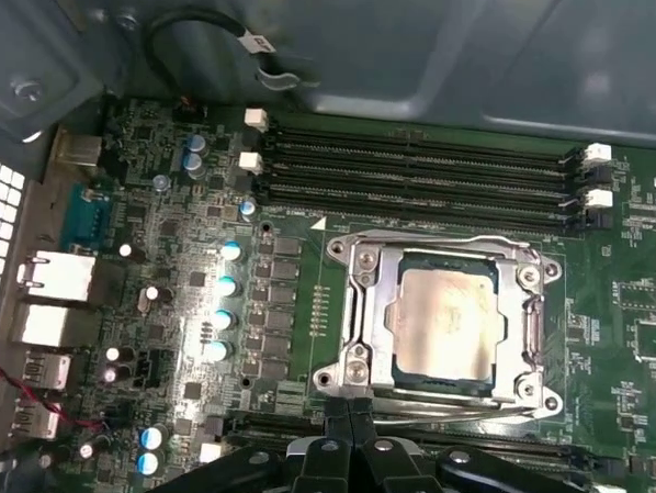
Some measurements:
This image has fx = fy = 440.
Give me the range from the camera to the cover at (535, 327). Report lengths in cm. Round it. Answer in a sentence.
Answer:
The distance between the lens and the cover at (535, 327) is 18 cm.
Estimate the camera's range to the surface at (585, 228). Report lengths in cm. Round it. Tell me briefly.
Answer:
The scene depth at the surface at (585, 228) is 19 cm.
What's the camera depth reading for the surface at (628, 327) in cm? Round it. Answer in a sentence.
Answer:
The surface at (628, 327) lies at roughly 19 cm from the camera.
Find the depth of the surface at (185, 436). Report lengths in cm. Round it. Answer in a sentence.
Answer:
The distance between the camera and the surface at (185, 436) comes out to 17 cm.
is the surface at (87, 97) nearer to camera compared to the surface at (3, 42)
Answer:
No
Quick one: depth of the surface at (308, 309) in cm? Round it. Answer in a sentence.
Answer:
The distance between the lens and the surface at (308, 309) is 18 cm.
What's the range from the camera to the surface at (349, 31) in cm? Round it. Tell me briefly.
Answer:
The scene depth at the surface at (349, 31) is 16 cm.
